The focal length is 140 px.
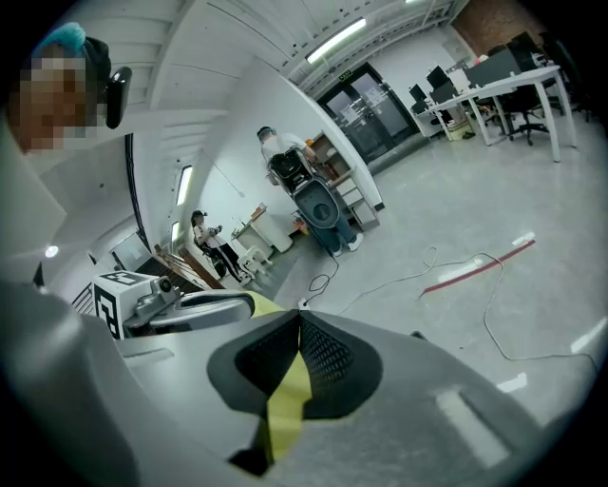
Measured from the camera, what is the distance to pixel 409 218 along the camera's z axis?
1.288 metres

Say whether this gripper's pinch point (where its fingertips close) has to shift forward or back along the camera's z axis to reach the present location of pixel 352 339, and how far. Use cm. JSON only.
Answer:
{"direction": "back", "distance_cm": 3.9}

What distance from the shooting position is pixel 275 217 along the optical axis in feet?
8.591

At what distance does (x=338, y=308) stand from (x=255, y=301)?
863 mm

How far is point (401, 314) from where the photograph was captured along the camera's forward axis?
700mm

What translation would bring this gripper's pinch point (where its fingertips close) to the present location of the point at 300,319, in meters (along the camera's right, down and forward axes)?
(0.007, 0.007, -0.006)

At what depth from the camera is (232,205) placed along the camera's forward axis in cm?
284.3

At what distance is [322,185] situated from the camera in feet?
4.191

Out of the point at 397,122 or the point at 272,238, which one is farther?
the point at 397,122

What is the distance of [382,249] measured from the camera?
4.135 feet

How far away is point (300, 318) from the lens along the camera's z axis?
3.97 inches

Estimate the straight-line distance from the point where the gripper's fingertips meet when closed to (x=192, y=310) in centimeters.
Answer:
10.1

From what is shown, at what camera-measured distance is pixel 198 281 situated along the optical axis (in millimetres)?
3074

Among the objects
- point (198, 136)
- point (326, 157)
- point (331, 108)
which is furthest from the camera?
point (331, 108)

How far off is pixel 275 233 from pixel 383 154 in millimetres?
3726

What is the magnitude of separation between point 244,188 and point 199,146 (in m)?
1.317

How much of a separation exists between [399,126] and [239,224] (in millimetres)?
4781

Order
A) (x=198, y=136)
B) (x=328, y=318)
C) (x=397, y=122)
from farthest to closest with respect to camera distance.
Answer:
(x=397, y=122), (x=198, y=136), (x=328, y=318)

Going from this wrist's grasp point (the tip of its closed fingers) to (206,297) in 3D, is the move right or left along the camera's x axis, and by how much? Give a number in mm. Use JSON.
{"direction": "left", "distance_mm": 112}

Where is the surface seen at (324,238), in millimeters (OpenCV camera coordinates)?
(278, -22, 1658)

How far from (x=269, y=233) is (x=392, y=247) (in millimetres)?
1718

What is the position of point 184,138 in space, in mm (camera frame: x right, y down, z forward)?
(-1951, -1715, 1714)

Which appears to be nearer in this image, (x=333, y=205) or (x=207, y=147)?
(x=333, y=205)

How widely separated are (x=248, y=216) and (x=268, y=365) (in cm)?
300.9

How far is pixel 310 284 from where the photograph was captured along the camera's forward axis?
5.296ft

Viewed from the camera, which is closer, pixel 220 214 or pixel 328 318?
pixel 328 318

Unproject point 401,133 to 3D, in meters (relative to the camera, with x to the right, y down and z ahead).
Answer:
(2.692, -2.846, 2.841)
